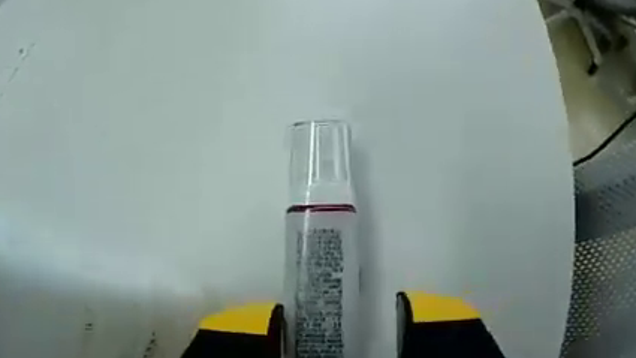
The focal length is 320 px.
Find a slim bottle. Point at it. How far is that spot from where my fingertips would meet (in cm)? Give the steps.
Where the fingertips would meet: at (318, 271), depth ≈ 12.4 cm
Slim bottle: at (320, 217), depth ≈ 11.6 cm
Ahead = object depth − fingertip depth = 11.6 − 12.4 = -0.8 cm
Right of the fingertips ≈ 0.1 cm
Down from the fingertips ≈ -2.5 cm
Distance = √(ahead² + right² + down²) = √((-0.8)² + 0.1² + (-2.5)²) = 2.6 cm
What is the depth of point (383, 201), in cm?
14.9
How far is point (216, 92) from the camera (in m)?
0.189
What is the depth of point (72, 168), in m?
0.173
